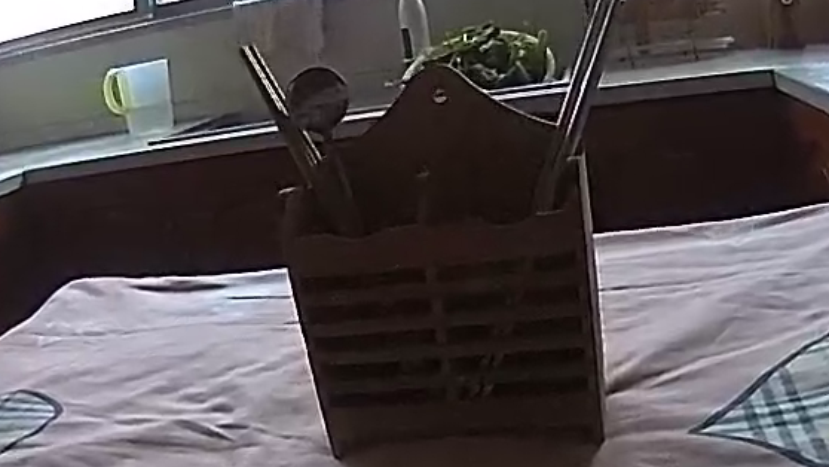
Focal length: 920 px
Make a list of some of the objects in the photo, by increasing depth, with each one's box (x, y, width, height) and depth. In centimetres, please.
brown wooden utensil holder: [284, 159, 319, 296]; 43.3 cm
metal spoon: [287, 65, 64, 78]; 47.2 cm
green vegetable: [410, 24, 143, 67]; 173.7 cm

